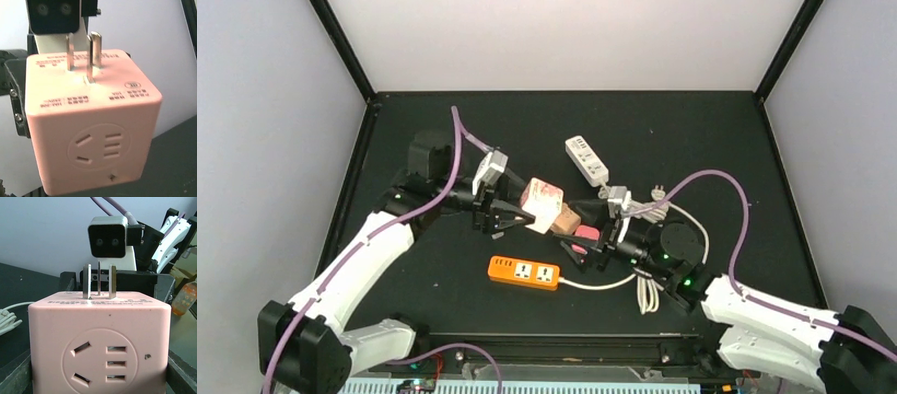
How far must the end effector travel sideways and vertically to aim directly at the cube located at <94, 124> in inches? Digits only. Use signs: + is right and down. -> [-0.2, -1.2]
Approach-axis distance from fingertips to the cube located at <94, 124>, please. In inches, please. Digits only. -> 0.4
